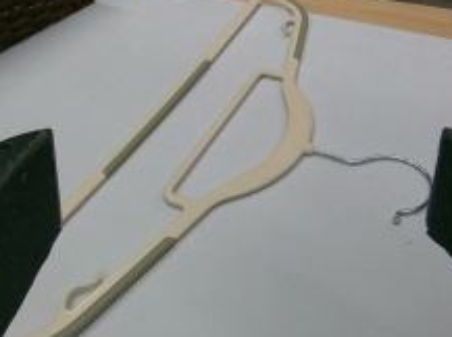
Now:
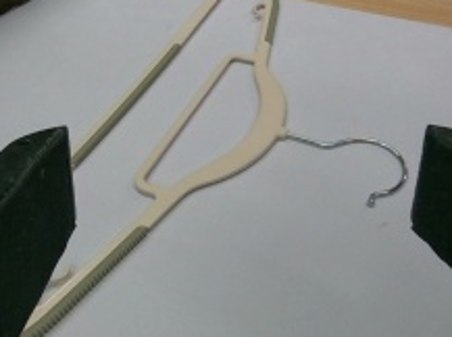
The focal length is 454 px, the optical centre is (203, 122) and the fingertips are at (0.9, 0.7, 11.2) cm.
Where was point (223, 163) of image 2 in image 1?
[250, 177]
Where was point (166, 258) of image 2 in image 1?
[192, 269]
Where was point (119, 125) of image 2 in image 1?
[149, 139]
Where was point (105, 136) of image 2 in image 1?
[135, 149]
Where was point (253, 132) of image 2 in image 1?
[280, 147]
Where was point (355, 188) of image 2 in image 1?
[381, 205]
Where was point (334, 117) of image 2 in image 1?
[361, 134]
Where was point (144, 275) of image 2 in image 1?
[171, 285]
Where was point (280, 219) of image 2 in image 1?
[305, 234]
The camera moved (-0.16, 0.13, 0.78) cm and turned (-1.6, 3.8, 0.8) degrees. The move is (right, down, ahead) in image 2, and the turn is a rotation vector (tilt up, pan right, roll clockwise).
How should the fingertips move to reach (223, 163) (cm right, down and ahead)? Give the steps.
Same point in image 1: (250, 177)
Lens distortion: small
Corrected for the turn = (250, 177) rotated by (1.6, -3.8, -0.8) degrees = (220, 163)
Shift in x = 220 - 223 = -3 px, too small to triangulate
Estimated depth ≈ 28.4 cm
Right of the camera = (x - centre x) × depth / focal length = (223 - 203) × 28.4 / 454 = 1.3 cm
Down from the camera = (y - centre y) × depth / focal length = (163 - 122) × 28.4 / 454 = 2.6 cm
Offset = (right, down, depth) - fingertips = (1.3, 2.6, 28.4) - (0.9, 0.7, 11.2) = (0.4, 1.9, 17.2) cm
Would the fingertips close on that exact spot? no
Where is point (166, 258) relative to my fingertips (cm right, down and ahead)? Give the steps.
Same point in image 1: (192, 269)
Lens distortion: small
Corrected for the turn = (192, 269) rotated by (1.6, -3.8, -0.8) degrees = (164, 256)
Shift in x = 164 - 166 = -2 px, too small to triangulate
Estimated depth ≈ 24.0 cm
Right of the camera = (x - centre x) × depth / focal length = (166 - 203) × 24.0 / 454 = -2.0 cm
Down from the camera = (y - centre y) × depth / focal length = (258 - 122) × 24.0 / 454 = 7.2 cm
Offset = (right, down, depth) - fingertips = (-2.0, 7.2, 24.0) - (0.9, 0.7, 11.2) = (-2.9, 6.5, 12.8) cm
Would the fingertips close on that exact spot? no
